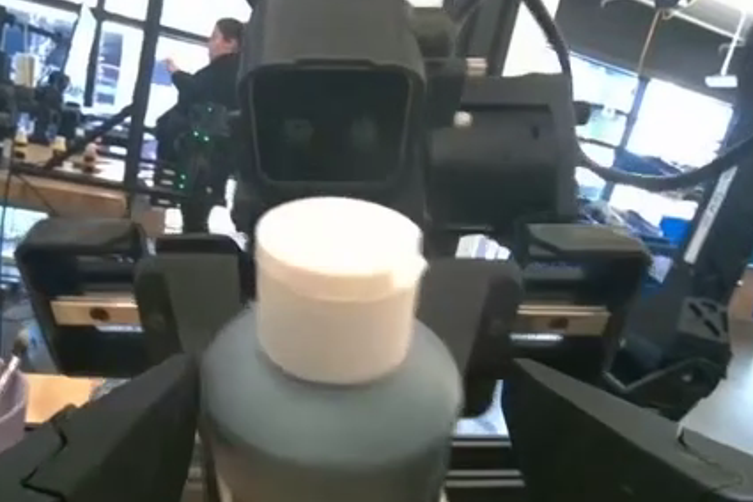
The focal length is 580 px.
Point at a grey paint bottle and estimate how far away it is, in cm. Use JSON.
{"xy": [330, 376], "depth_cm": 9.0}
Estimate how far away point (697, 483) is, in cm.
6.1
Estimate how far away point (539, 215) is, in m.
0.24
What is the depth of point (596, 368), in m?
0.18
